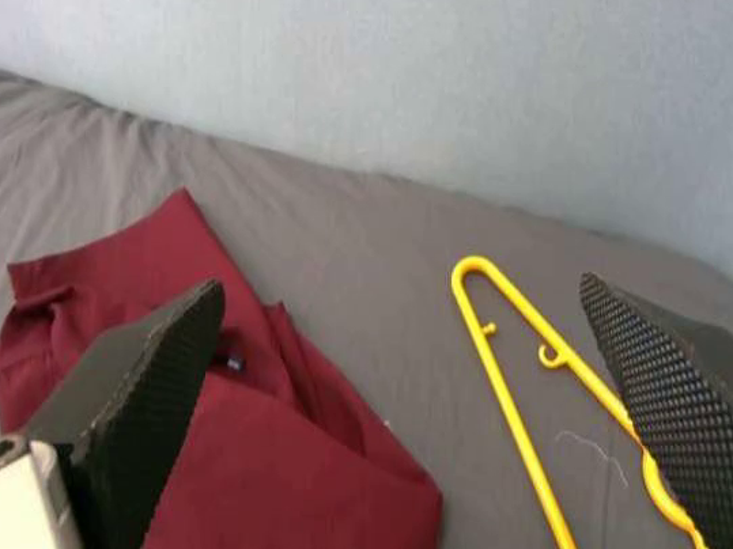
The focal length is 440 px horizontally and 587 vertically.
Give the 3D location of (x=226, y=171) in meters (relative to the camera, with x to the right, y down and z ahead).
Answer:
(-0.186, -0.102, 0.588)

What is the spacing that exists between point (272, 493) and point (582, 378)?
0.906 feet

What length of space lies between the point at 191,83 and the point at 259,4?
16.5 centimetres

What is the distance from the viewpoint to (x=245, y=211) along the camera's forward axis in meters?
0.538

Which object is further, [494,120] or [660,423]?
[494,120]

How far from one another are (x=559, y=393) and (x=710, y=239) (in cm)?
25.2

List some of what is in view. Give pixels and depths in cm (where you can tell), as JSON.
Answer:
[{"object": "shirt", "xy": [219, 443], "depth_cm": 34.2}, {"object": "hanger", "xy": [518, 431]}]

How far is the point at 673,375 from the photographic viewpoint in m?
0.082

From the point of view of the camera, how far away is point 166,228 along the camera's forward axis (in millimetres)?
505

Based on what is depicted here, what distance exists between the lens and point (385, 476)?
0.321m

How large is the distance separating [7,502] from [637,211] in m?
0.569

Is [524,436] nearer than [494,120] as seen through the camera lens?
Yes

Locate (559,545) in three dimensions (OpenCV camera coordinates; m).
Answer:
(0.140, 0.147, 0.313)

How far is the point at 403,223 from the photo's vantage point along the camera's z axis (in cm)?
52.2

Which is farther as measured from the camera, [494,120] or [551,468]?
[494,120]

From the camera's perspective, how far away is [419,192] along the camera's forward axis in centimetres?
56.0

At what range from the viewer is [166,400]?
0.088 meters

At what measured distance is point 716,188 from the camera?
0.456m
